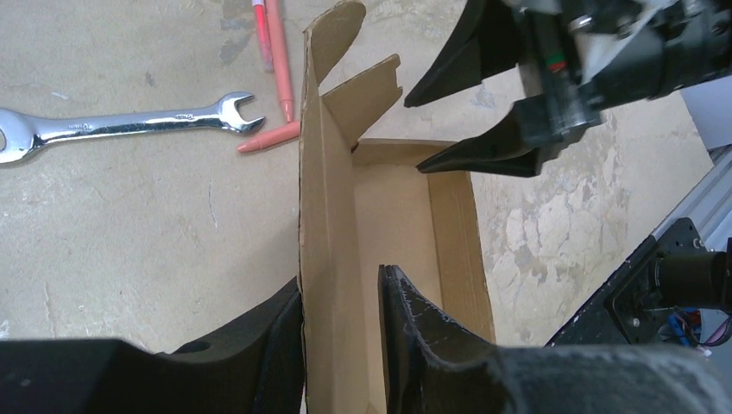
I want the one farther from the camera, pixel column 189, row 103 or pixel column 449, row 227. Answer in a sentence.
For pixel column 189, row 103 versus pixel column 449, row 227, the deeper object is pixel column 449, row 227.
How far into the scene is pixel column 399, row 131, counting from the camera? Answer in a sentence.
The estimated depth of pixel column 399, row 131 from the camera is 33.8 centimetres.
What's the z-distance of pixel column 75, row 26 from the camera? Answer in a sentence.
Pixel column 75, row 26 has a depth from the camera of 24.8 centimetres.
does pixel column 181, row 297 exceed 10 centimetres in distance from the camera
Yes
